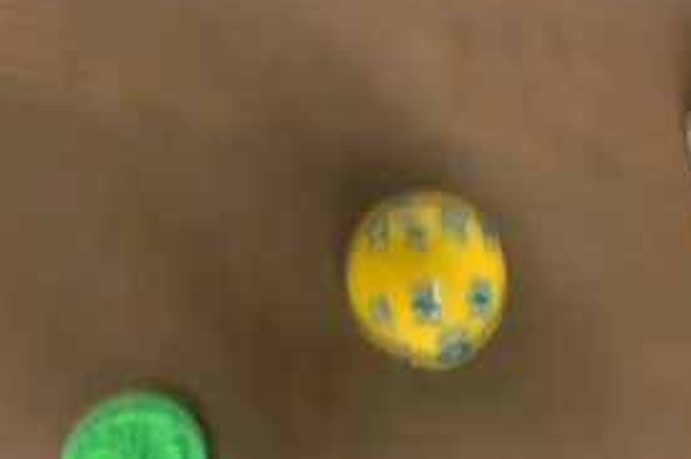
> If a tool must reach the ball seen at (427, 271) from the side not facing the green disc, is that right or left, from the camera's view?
Right
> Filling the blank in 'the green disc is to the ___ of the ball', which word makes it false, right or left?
Right
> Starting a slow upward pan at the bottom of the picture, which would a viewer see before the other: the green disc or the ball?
The green disc
